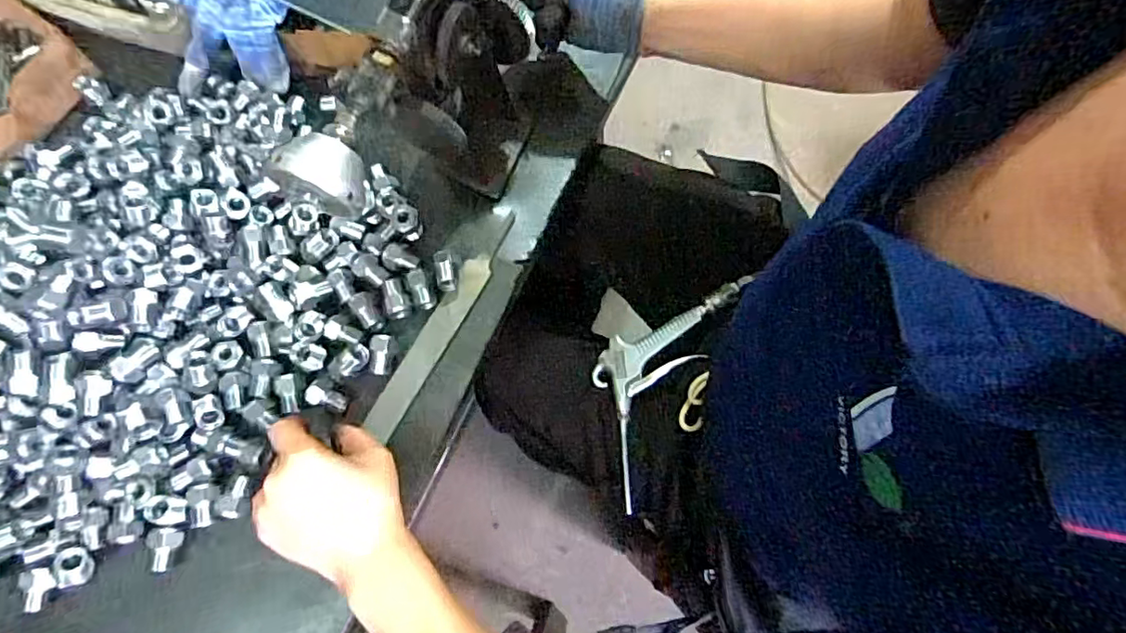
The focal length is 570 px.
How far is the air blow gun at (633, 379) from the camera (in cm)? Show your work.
Endpoints: (745, 275), (629, 514)
True size ≈ 26.0 cm
Apparent size = sqrt((745 - 629)^2 + (514 - 275)^2) = 266 px
Distance = focal length * true size / apparent size = 570 * 26.0 / 266 = 55.7 cm
